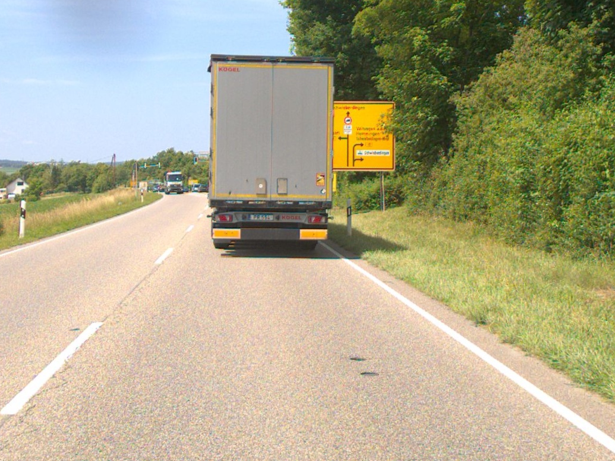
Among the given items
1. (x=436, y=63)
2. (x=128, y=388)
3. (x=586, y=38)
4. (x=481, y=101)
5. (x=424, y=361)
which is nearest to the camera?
(x=128, y=388)

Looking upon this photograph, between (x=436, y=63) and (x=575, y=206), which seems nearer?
(x=575, y=206)

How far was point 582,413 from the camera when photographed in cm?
674

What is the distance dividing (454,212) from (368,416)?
2548 centimetres

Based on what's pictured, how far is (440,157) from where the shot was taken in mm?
34963

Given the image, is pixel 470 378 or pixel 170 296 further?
pixel 170 296

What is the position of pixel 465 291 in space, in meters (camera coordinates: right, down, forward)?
(2.13, 0.79, 13.11)

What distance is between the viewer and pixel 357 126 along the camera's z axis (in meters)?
44.0

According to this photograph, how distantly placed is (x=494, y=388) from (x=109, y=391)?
9.59ft

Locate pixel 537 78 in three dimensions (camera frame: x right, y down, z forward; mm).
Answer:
(5192, -3280, 21756)

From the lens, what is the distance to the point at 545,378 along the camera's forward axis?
7987 millimetres

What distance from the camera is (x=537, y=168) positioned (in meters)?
19.4

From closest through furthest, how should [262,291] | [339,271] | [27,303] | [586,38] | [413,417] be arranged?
[413,417], [27,303], [262,291], [339,271], [586,38]

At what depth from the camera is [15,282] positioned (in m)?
15.4

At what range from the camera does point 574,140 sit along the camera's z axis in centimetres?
1824

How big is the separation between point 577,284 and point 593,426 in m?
8.01

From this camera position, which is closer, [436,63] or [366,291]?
[366,291]

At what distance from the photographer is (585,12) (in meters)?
21.5

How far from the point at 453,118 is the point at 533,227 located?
14.9m

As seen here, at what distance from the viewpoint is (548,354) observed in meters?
8.85

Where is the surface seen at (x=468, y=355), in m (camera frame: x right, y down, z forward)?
(1.46, 1.08, 8.88)

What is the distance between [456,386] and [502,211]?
55.9 feet

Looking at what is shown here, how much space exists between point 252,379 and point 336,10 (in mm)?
47037
